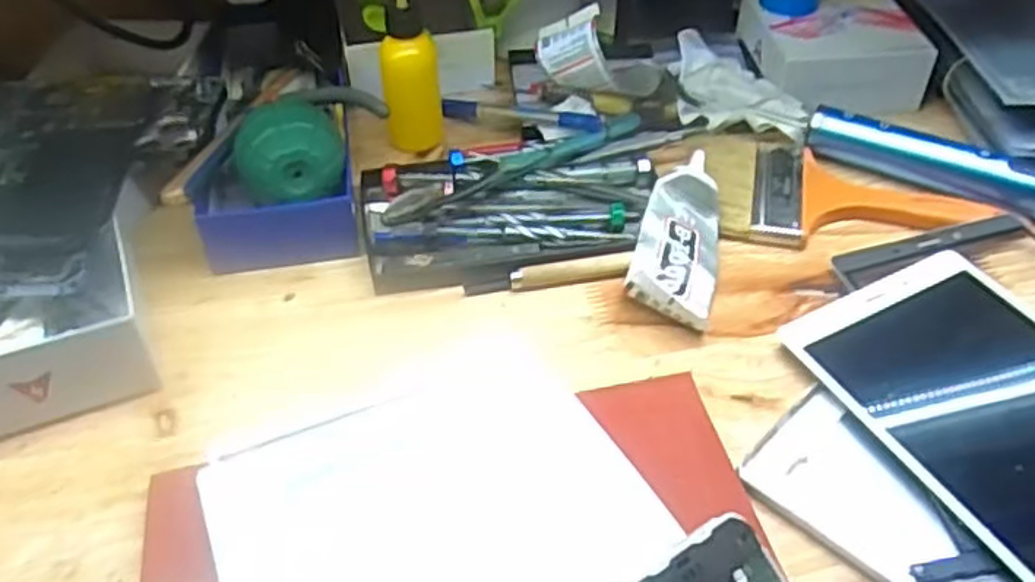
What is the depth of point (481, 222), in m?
0.483
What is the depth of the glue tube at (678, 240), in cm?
48.8
